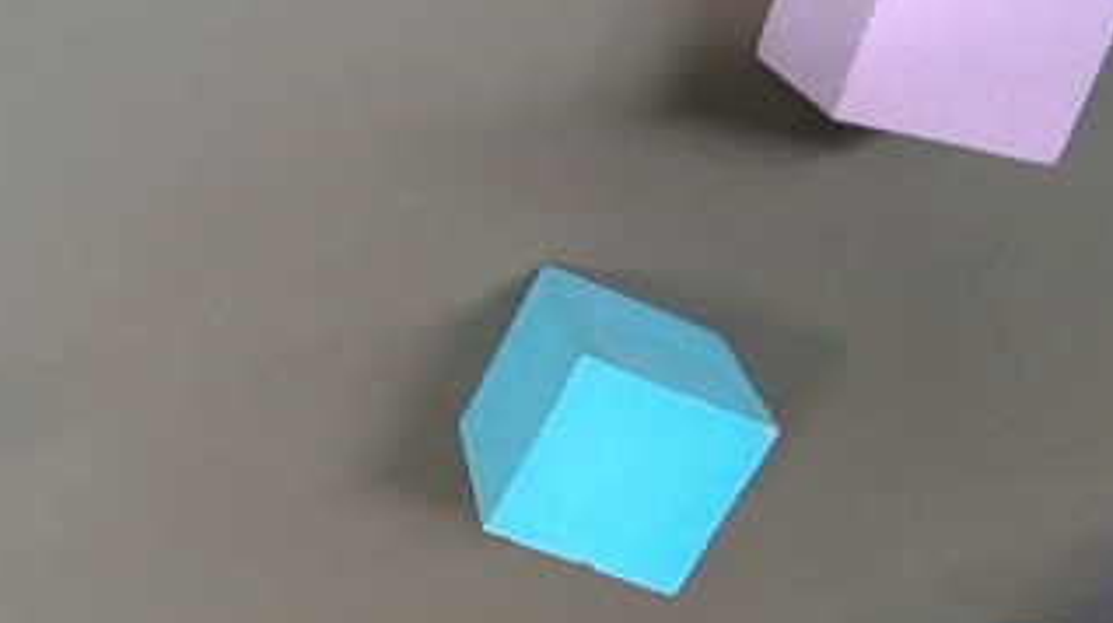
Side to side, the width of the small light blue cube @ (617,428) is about 8.1 cm.
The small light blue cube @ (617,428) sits 35.7 cm from the camera.
